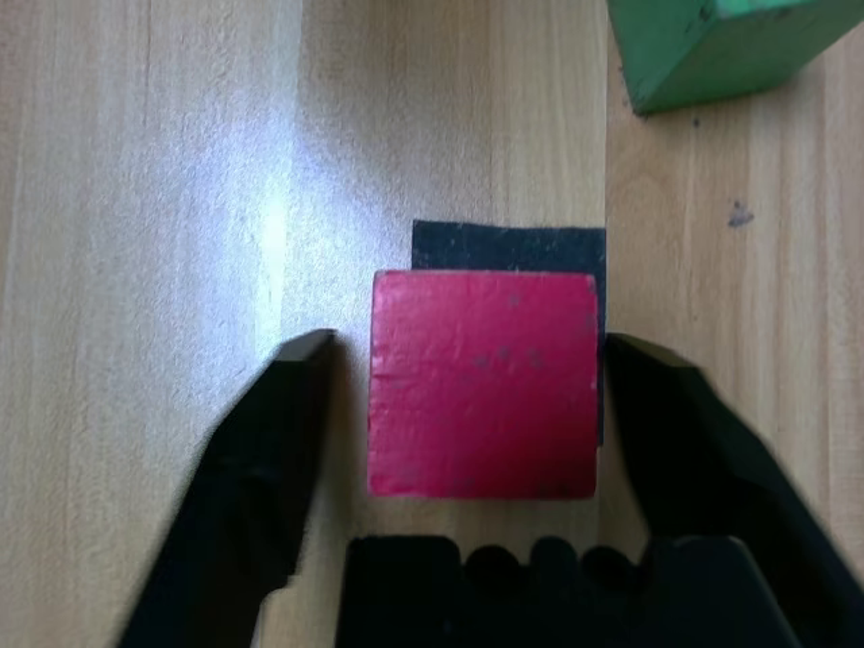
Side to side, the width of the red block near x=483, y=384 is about 4 cm.
